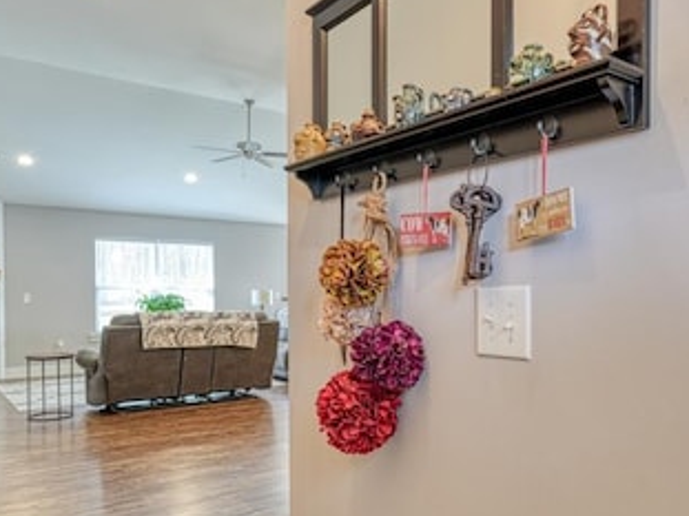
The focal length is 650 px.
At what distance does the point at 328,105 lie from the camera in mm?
1600

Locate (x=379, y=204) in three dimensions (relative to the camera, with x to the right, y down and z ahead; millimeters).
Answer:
(80, -105, 1333)

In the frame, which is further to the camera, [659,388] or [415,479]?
[415,479]

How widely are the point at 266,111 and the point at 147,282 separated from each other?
436 cm

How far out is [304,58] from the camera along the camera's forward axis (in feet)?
5.64

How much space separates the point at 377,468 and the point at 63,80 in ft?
21.5

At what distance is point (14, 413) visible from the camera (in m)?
6.65

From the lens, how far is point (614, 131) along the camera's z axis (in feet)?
2.86

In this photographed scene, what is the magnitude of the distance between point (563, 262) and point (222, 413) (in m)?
5.77

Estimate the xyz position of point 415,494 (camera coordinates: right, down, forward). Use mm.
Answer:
(145, 474, 1251)

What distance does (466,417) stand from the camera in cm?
113

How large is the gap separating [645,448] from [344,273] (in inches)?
25.9

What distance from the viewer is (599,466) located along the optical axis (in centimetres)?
87

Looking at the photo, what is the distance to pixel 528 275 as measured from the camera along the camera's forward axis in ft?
3.33

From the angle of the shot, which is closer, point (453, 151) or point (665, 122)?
point (665, 122)

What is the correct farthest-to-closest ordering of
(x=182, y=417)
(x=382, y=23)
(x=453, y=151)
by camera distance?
1. (x=182, y=417)
2. (x=382, y=23)
3. (x=453, y=151)

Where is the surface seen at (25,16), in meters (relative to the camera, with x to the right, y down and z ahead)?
(-2.30, -1.76, 5.31)

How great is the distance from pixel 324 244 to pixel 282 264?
10.6 meters

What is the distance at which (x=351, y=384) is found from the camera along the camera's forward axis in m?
1.28

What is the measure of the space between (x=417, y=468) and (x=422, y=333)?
27 centimetres

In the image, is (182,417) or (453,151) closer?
(453,151)

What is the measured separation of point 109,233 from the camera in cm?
1059

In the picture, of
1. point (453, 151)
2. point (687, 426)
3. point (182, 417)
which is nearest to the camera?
point (687, 426)
